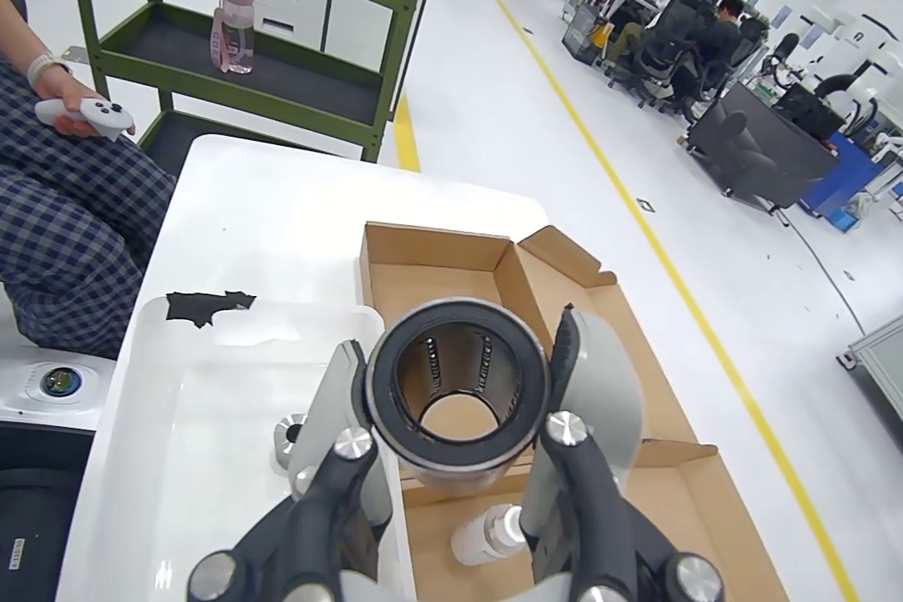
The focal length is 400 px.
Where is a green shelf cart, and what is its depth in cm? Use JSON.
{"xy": [321, 84], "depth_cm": 109.5}
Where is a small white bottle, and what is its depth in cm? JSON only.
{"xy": [484, 537], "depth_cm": 31.8}
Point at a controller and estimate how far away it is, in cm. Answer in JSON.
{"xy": [87, 117], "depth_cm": 53.3}
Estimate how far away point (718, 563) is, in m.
0.475
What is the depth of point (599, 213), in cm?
210.7
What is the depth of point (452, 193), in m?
0.699
